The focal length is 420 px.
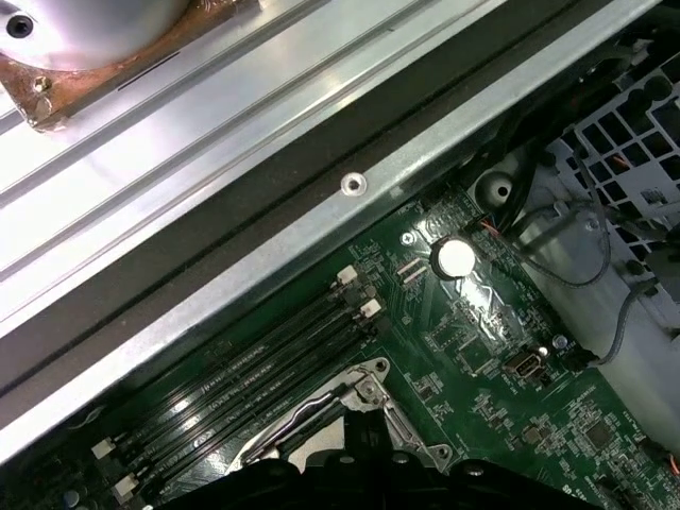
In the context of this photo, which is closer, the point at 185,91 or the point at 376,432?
the point at 376,432

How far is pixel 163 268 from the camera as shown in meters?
0.08

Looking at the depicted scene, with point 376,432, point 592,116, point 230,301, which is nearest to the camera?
point 230,301

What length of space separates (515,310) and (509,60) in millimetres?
173

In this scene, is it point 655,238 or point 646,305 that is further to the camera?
point 646,305

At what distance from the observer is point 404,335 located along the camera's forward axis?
0.744ft

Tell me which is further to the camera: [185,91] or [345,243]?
[185,91]

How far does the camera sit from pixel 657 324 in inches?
9.77

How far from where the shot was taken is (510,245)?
0.718 feet

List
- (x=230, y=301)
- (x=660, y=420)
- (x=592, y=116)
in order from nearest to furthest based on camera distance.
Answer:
(x=230, y=301)
(x=592, y=116)
(x=660, y=420)

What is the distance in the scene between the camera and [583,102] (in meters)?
0.21

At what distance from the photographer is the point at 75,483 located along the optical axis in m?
0.21

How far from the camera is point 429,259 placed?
9.13 inches

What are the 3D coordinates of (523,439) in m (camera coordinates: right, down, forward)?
(0.098, 0.096, 0.223)

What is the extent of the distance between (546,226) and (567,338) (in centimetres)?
6.8

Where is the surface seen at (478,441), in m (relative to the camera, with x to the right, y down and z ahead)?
(0.073, 0.096, 0.222)

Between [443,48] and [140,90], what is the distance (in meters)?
0.23

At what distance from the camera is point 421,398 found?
223 millimetres

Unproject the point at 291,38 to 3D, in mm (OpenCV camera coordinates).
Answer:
(-31, -141, 266)

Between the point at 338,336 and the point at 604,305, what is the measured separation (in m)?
0.16

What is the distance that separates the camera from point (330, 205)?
81 mm

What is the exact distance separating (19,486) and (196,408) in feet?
0.31

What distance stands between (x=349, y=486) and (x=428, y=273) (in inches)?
5.89
